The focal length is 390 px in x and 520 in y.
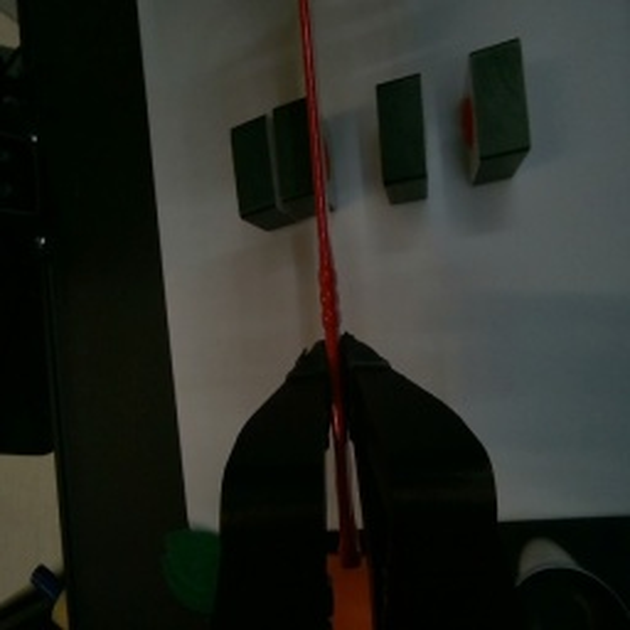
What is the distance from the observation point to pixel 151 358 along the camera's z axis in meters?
0.272

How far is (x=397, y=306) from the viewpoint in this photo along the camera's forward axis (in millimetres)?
220

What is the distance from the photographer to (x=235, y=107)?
0.253 metres

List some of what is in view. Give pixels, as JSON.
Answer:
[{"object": "knife", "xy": [318, 198]}]

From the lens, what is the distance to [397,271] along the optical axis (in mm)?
220

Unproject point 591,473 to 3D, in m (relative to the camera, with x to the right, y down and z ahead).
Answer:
(0.137, 0.059, 0.190)

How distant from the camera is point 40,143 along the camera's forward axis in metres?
0.306

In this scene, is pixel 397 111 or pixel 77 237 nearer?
pixel 397 111

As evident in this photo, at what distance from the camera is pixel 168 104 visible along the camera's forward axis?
0.269 meters

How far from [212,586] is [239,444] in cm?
21.3

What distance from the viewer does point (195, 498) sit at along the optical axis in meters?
0.260

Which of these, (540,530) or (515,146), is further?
(540,530)

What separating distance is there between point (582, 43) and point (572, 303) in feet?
0.325

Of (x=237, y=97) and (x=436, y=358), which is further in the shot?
(x=237, y=97)

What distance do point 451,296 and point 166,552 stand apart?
229 mm

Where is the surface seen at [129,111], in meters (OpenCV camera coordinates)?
(-0.138, -0.112, 0.280)

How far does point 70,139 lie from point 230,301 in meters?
0.172

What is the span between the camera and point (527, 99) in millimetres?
200
